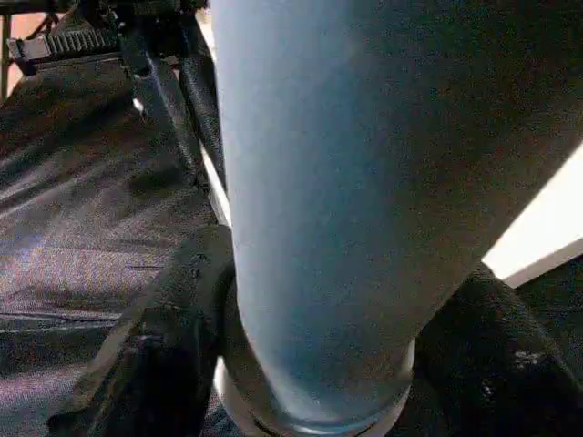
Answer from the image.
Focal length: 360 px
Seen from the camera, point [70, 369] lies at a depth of 190 millimetres.
